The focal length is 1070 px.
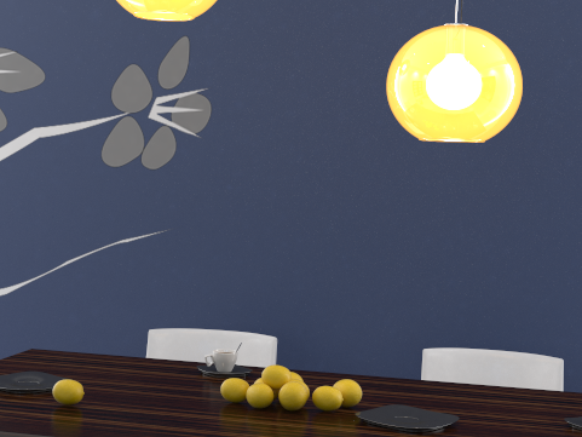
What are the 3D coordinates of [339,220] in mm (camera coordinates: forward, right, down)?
(4484, 200, 9)

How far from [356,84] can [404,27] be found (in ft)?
1.00

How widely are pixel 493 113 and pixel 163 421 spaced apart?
1145mm

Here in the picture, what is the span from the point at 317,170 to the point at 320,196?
0.11m

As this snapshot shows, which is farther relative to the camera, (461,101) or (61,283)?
(61,283)

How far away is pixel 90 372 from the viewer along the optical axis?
132 inches

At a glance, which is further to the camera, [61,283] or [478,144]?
[61,283]

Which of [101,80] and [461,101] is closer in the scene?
[461,101]

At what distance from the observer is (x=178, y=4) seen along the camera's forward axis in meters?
2.92

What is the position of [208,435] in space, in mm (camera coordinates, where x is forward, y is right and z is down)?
(2609, -199, 522)

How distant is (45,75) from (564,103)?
7.30 feet

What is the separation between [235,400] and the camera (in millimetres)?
2969

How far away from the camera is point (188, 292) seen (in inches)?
182

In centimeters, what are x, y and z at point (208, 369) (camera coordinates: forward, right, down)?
(340, -26, 48)

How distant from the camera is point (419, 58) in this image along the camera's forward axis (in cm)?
275

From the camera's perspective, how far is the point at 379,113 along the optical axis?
4.44m

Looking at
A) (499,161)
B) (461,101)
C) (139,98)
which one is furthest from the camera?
(139,98)

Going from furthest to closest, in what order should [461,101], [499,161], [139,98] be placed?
1. [139,98]
2. [499,161]
3. [461,101]

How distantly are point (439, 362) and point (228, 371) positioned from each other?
37.9 inches

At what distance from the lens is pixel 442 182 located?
4400 mm

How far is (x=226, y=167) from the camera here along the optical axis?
4569mm

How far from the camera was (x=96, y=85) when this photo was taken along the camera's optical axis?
4.67 m

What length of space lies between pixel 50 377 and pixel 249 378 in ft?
2.02
